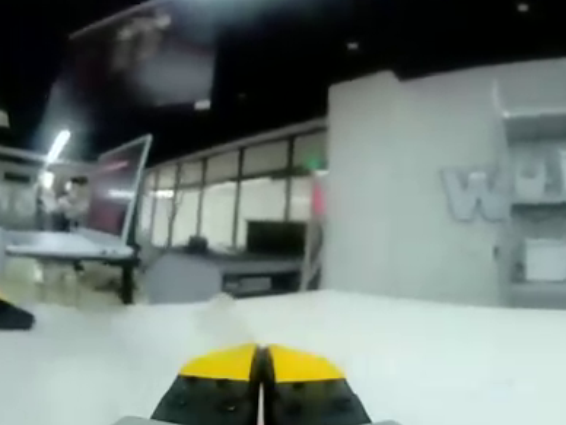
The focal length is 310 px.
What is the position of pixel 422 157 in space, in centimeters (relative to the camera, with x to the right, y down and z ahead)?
(137.5, -52.8, 279.0)

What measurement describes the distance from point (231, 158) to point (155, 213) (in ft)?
6.33

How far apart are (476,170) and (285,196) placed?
2.47 meters

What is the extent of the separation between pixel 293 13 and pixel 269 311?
2.60 meters

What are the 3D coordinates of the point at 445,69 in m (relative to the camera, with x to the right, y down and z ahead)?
(1.697, -1.424, 2.604)

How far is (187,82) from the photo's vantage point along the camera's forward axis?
58.6 centimetres

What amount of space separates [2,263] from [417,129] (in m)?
4.56

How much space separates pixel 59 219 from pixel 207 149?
2754 millimetres

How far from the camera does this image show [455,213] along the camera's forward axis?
2.56 meters

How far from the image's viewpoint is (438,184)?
2.68 metres

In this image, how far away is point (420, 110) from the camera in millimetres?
2808

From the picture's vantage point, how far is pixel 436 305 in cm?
86.0

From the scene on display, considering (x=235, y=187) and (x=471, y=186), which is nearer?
(x=471, y=186)

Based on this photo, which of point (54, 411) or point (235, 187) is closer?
point (54, 411)

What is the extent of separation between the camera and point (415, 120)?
9.308 ft

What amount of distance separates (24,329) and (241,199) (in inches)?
167.61

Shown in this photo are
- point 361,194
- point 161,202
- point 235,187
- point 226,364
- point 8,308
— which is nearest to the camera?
point 226,364

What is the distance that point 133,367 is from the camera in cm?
33.0

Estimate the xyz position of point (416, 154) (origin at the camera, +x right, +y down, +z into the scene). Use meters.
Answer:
(1.327, -0.561, 2.824)

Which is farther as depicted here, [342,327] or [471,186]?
[471,186]

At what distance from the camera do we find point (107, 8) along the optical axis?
1.97 metres

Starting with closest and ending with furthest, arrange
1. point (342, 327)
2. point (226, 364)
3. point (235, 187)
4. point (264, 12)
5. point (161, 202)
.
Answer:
point (226, 364) → point (342, 327) → point (264, 12) → point (235, 187) → point (161, 202)

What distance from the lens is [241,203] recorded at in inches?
179.15
